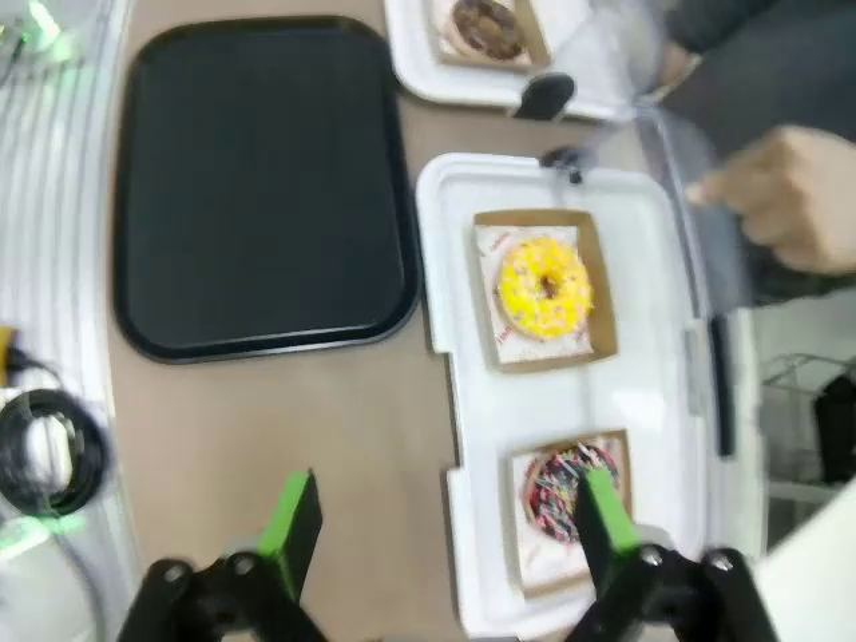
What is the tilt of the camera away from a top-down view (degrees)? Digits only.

19

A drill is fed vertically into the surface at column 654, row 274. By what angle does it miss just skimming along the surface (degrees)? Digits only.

87

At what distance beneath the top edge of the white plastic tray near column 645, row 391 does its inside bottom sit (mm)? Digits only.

24

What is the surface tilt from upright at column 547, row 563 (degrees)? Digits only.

82

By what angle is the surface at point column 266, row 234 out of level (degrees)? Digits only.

1

